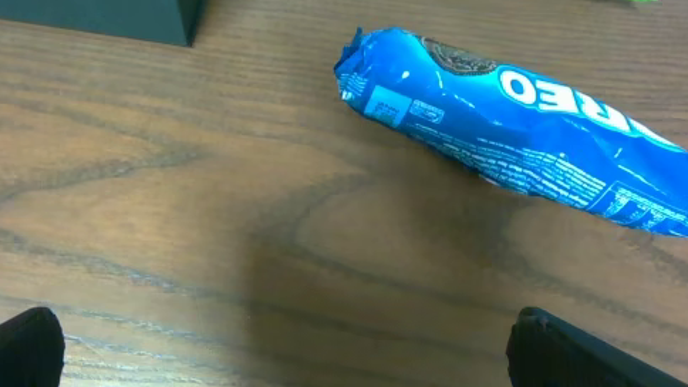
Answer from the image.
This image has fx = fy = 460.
Operator: Up or down, and how much, to bring the fingers in line with the blue Oreo packet in the wrist camera picture? (Unit: cm) Positive means up.
Robot: +0.6
Operator: Along the tool's pointing axis, how far past the tip is the blue Oreo packet? (Unit: cm)
Robot: 10.9
Operator: how far is the blue Oreo packet off the gripper centerline, left or right? (Unit: cm) Positive means right.
Robot: +10.7
